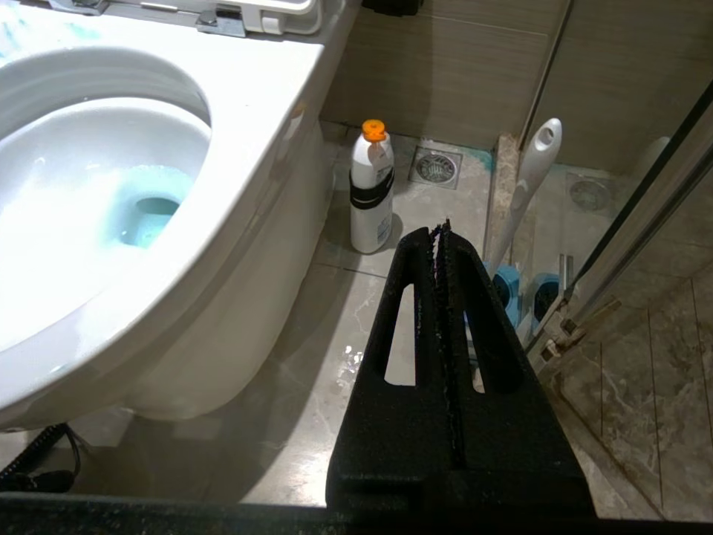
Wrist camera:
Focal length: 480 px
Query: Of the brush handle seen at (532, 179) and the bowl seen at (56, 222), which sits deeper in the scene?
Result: the bowl
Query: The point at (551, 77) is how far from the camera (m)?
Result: It's about 0.786 m away.
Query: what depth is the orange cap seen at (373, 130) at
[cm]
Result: It's roughly 65.2 cm from the lens.
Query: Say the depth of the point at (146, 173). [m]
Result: 0.637 m or so.
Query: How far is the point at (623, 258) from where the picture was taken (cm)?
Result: It's roughly 33.8 cm from the lens.
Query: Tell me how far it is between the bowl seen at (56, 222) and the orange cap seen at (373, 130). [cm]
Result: ~40.7 cm
